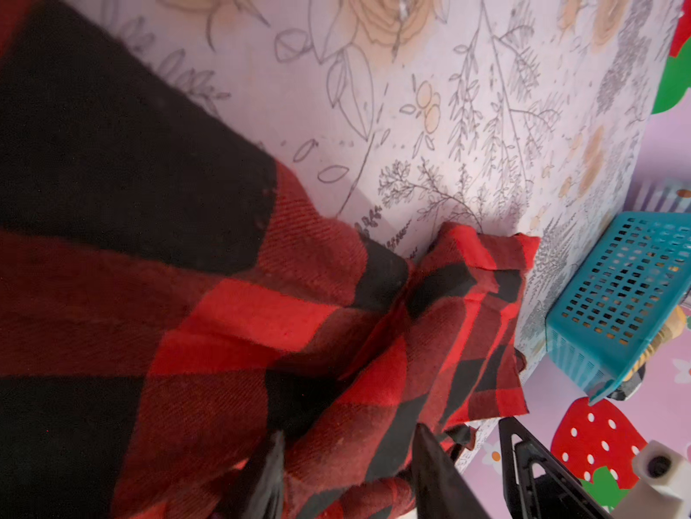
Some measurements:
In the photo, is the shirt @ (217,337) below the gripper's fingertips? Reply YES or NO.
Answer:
NO.
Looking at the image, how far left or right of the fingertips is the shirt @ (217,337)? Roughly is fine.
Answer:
About 36 mm to the left.
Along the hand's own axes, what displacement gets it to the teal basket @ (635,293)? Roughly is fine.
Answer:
You'd move 361 mm to the right, 97 mm down and 248 mm forward.
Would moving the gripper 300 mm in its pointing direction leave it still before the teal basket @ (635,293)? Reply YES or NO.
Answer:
NO
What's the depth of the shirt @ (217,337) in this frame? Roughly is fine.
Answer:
It's about 80 mm away.
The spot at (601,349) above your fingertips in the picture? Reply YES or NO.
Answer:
YES.
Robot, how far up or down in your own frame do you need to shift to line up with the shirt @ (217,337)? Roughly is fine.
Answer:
Nudge it 37 mm up.
